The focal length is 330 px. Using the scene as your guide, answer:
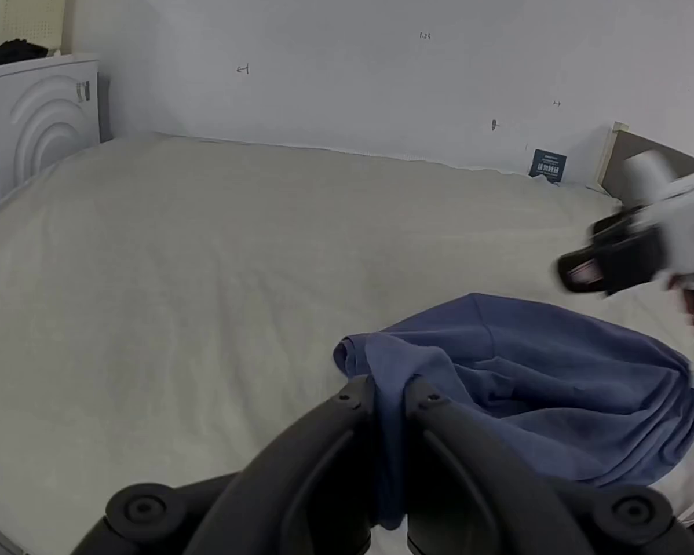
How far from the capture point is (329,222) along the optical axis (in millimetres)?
592

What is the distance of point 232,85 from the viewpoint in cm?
105.3

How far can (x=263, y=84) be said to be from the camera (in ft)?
3.46

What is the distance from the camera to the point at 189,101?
1079mm

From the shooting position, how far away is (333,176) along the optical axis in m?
0.82

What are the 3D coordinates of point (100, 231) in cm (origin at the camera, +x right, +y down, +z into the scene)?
(-43.7, -6.4, 47.8)

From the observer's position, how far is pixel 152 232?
1.626 feet

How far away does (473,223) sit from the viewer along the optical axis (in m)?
0.66

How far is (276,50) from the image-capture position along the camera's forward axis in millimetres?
983

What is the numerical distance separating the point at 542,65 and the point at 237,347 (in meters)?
1.42

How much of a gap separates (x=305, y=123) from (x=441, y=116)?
0.52 m

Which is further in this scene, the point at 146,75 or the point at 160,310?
the point at 146,75

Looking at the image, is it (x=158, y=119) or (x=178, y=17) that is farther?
(x=158, y=119)

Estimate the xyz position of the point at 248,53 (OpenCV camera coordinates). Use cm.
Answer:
(-39.0, -79.7, 98.6)

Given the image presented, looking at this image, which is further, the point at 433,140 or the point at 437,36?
the point at 433,140

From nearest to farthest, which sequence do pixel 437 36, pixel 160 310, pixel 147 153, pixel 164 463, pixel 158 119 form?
pixel 164 463 < pixel 160 310 < pixel 147 153 < pixel 437 36 < pixel 158 119

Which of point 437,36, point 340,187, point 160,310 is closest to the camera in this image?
point 160,310

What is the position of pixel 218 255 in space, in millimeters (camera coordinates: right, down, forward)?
(-192, -29, 470)

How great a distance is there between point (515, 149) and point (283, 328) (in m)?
1.26

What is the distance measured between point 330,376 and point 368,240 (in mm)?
283

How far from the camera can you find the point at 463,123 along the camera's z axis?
112.6cm

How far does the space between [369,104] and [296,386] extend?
1.09m

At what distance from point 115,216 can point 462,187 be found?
852mm
